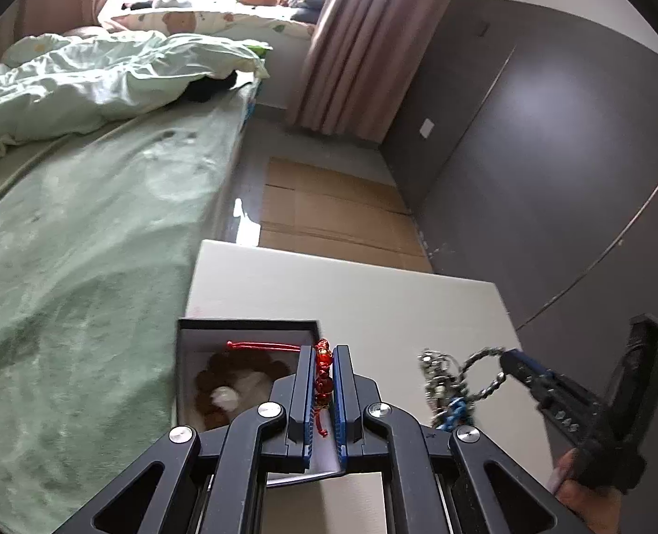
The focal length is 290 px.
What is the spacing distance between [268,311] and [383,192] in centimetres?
123.4

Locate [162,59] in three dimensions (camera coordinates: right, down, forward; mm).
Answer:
(-390, -505, 465)

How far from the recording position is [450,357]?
0.990ft

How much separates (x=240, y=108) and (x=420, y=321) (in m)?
0.643

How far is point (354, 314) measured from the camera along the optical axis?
0.975 ft

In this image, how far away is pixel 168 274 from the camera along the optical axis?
10.16 inches

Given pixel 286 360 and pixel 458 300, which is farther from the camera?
pixel 458 300

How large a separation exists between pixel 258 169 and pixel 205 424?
116.9 centimetres

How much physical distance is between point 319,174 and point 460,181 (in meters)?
0.638

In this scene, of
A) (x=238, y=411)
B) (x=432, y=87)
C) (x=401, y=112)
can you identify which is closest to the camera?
(x=238, y=411)

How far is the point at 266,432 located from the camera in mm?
64

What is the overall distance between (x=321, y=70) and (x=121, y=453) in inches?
62.33

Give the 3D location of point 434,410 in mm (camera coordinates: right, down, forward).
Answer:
(108, 145, 253)

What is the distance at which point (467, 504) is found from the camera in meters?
0.039

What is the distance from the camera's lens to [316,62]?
1.200 meters

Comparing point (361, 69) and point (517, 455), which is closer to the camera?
point (517, 455)

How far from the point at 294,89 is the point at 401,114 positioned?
61.6 cm

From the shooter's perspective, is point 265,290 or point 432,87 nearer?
point 265,290

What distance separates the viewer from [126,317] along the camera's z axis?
209 mm

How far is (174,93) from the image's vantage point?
0.458 meters

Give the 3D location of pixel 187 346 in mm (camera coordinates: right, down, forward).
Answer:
(-101, 56, 183)

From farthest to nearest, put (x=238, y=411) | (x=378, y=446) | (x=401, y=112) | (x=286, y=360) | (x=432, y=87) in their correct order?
(x=401, y=112) > (x=432, y=87) > (x=286, y=360) > (x=238, y=411) > (x=378, y=446)

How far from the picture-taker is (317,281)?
1.013ft
